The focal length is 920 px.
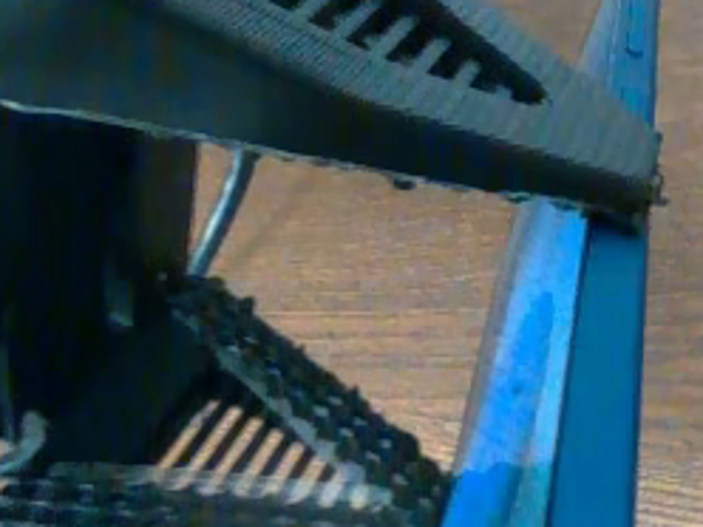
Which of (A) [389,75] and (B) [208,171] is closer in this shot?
(A) [389,75]

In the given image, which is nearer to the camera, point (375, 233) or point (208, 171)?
point (375, 233)

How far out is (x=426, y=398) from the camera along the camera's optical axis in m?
0.301

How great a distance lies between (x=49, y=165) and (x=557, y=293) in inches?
3.01

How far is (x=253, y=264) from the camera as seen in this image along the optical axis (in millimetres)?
386

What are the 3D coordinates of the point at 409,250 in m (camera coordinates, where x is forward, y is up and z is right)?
(0.326, 0.005, 0.021)

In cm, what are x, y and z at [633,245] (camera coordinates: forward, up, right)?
(10.2, 0.2, 3.2)

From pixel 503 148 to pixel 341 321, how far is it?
0.246 meters

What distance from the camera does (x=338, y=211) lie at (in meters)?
0.358

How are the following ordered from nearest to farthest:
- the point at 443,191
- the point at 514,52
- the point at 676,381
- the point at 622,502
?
the point at 622,502 → the point at 514,52 → the point at 676,381 → the point at 443,191

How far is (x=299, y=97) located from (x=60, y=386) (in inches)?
3.76

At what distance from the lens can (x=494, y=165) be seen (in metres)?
0.099

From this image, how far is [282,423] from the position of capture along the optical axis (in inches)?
6.84

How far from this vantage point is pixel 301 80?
93mm

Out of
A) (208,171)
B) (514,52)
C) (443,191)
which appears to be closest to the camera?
(514,52)

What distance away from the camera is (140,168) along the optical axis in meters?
0.162

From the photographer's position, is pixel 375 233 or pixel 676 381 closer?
pixel 676 381

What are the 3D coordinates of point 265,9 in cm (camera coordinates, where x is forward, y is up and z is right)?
(9.5, 2.6, -0.9)

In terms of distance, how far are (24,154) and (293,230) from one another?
243 millimetres

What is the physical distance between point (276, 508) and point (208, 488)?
0.012 m

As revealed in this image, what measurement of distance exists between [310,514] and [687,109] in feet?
0.569

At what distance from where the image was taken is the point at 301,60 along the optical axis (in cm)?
9.3

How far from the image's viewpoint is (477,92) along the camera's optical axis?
0.332ft
